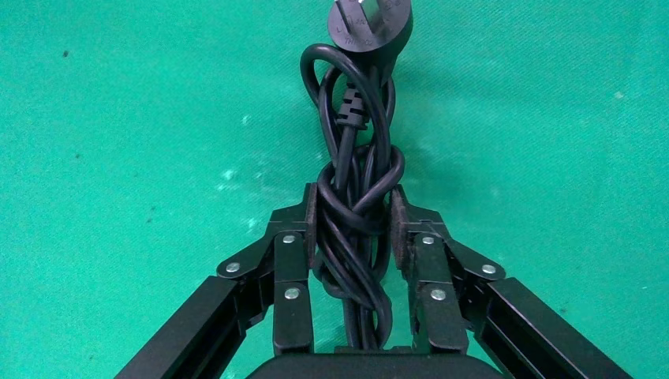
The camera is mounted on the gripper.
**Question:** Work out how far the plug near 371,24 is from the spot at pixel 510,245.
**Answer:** around 136 mm

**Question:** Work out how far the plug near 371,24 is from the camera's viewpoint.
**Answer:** around 132 mm

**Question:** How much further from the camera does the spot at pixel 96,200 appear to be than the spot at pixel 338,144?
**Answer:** around 38 mm

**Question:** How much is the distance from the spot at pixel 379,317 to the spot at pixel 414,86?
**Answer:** around 115 mm

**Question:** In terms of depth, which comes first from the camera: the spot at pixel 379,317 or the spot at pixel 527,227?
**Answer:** the spot at pixel 379,317

